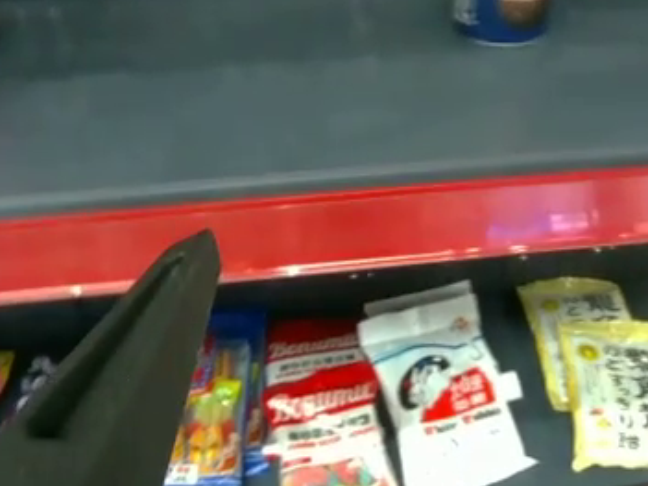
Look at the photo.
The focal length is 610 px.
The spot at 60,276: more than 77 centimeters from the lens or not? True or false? false
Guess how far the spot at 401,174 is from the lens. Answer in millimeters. about 302 millimeters
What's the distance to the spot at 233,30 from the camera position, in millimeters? about 469 millimeters
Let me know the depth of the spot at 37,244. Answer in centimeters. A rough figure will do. about 31 centimeters
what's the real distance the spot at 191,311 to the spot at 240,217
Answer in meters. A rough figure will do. about 0.19 meters
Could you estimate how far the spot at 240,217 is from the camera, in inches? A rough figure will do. about 12 inches
